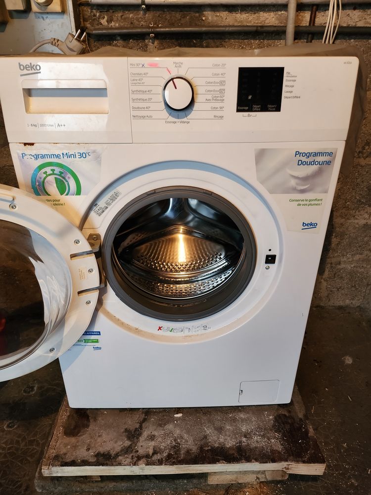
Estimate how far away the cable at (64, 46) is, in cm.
67.7
